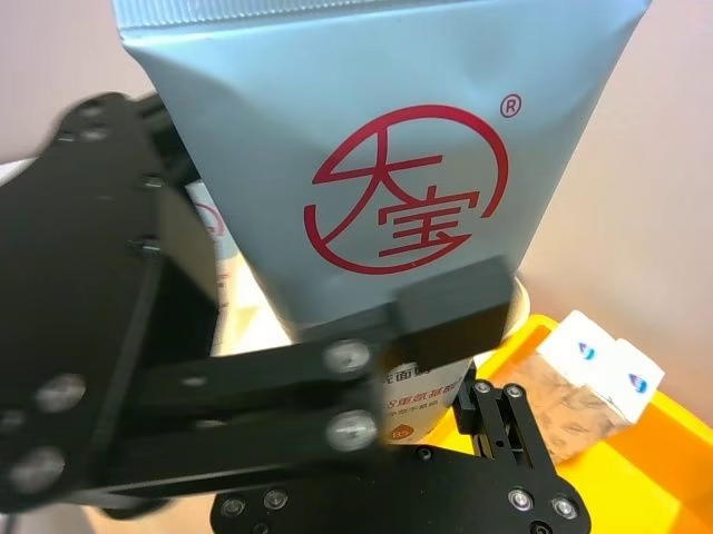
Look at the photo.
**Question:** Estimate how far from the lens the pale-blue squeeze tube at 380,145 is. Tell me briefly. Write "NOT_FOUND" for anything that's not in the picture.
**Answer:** The range from the camera to the pale-blue squeeze tube at 380,145 is 7.1 centimeters.

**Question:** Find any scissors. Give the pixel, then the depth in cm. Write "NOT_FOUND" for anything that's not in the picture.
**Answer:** NOT_FOUND

